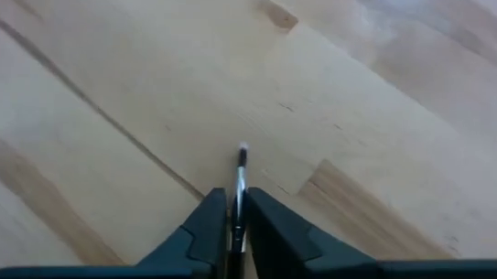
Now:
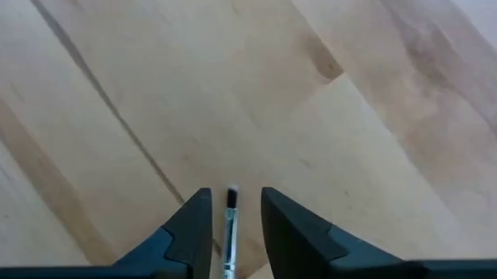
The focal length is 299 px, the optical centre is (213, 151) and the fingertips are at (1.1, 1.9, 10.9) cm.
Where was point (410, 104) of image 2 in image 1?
[370, 35]
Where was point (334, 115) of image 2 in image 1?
[303, 59]
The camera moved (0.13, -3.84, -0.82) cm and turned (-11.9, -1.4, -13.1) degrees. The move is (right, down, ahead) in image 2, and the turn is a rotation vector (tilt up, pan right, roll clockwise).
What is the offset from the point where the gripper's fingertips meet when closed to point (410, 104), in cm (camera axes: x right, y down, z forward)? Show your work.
Match in image 1: (370, 35)
Lens distortion: small
Corrected for the turn = (370, 35) rotated by (11.9, 1.4, 13.1) degrees = (428, 1)
Shift in y = 1 - 104 = -103 px
Pixels from centre = 1 - 151 = -150 px
Depth = (focal length * move down - pixels from centre * move ahead) / shift = (299 * (-3.84) - (-150) * (-0.82)) / (-103) = (-1148.16 - 123) / (-103) = -1271.16 / (-103) = 12.3 cm
Right of the camera = (x - centre x) * depth / focal length = (410 - 213) * 12.3 / 299 = 8.1 cm
Down from the camera = (y - centre y) * depth / focal length = (104 - 151) * 12.3 / 299 = -1.9 cm
Offset = (right, down, depth) - fingertips = (8.1, -1.9, 12.3) - (1.1, 1.9, 10.9) = (7.0, -3.8, 1.4) cm
Would the fingertips close on that exact spot? no
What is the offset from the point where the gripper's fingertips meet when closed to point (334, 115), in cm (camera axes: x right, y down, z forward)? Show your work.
Match in image 1: (303, 59)
Lens distortion: small
Corrected for the turn = (303, 59) rotated by (11.9, 1.4, 13.1) degrees = (347, 12)
Shift in y = 12 - 115 = -103 px
Pixels from centre = 12 - 151 = -139 px
Depth = (focal length * move down - pixels from centre * move ahead) / shift = (299 * (-3.84) - (-139) * (-0.82)) / (-103) = (-1148.16 - 113.98) / (-103) = -1262.14 / (-103) = 12.3 cm
Right of the camera = (x - centre x) * depth / focal length = (334 - 213) * 12.3 / 299 = 5.0 cm
Down from the camera = (y - centre y) * depth / focal length = (115 - 151) * 12.3 / 299 = -1.5 cm
Offset = (right, down, depth) - fingertips = (5.0, -1.5, 12.3) - (1.1, 1.9, 10.9) = (3.9, -3.4, 1.4) cm
Would the fingertips close on that exact spot? no
